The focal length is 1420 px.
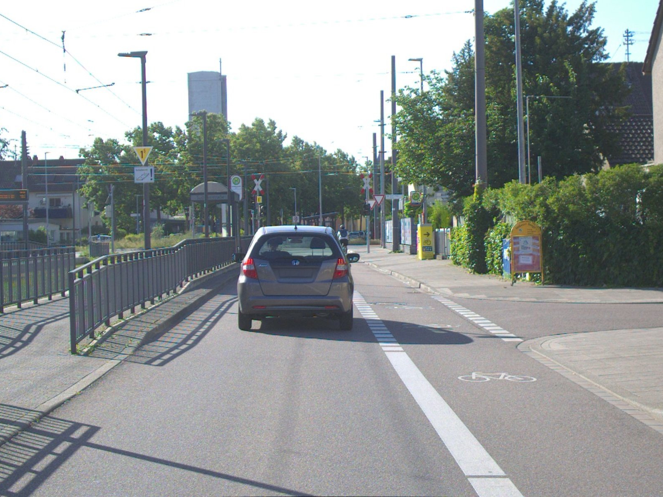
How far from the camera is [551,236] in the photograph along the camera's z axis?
3248 centimetres

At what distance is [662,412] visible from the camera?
1151cm

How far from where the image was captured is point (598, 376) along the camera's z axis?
1443cm

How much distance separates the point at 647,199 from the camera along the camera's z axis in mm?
30592

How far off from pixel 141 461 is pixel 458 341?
1015cm

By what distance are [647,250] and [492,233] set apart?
373 inches

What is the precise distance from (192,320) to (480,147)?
26.4m

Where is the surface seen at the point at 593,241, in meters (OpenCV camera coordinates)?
(5.83, -0.15, 31.61)

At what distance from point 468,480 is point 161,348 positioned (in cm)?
942

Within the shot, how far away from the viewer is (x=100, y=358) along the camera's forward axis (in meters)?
16.4

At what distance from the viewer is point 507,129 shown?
47.0 metres

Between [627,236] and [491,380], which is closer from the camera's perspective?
[491,380]

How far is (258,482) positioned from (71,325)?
11.4m

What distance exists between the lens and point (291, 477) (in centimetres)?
873

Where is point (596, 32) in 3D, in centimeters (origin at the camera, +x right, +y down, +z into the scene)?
(931, -751, 4978)

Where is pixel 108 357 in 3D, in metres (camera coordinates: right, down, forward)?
(-2.59, 1.26, 16.47)

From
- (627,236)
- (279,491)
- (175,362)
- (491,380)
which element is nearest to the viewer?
(279,491)

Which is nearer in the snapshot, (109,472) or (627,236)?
(109,472)

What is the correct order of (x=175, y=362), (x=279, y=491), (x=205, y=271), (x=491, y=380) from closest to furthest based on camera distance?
(x=279, y=491) < (x=491, y=380) < (x=175, y=362) < (x=205, y=271)

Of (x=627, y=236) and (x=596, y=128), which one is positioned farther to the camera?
(x=596, y=128)

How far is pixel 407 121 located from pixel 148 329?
31.2m

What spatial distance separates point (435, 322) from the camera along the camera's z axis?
22.5m

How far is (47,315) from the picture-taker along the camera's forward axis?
21724 millimetres
